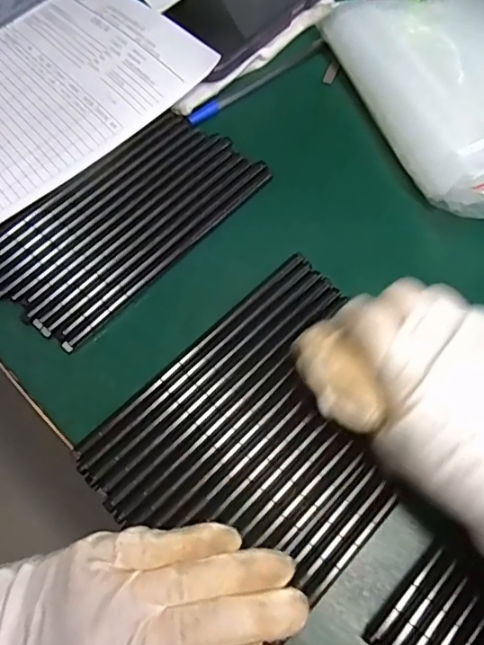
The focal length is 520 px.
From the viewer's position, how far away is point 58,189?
34.2cm

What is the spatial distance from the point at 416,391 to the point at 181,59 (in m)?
0.29

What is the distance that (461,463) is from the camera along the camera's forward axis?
212mm

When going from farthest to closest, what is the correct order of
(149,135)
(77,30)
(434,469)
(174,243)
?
(77,30) → (149,135) → (174,243) → (434,469)

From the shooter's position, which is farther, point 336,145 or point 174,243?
point 336,145

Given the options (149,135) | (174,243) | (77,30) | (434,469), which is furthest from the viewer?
(77,30)

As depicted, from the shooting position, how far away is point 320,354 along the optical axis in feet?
0.81

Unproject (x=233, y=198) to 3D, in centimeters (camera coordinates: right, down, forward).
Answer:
(-0.6, -8.1, 34.0)

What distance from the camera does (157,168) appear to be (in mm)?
349

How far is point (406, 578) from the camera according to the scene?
250 millimetres

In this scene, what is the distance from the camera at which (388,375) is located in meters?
0.23

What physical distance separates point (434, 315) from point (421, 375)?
1.25 inches

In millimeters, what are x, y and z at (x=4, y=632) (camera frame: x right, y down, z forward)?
(-108, 142, 237)

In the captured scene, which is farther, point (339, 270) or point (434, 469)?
point (339, 270)

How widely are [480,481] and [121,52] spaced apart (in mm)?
372

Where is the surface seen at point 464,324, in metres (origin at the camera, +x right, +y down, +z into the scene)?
(0.101, 0.001, 0.235)

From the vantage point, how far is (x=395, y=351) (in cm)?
22.7

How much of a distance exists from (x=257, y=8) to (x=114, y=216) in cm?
21.1

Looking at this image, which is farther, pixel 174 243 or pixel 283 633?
pixel 174 243

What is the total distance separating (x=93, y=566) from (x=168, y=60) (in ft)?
1.09

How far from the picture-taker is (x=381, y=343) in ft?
0.75

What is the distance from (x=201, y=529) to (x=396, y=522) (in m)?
0.10

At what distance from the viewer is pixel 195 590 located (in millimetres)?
229
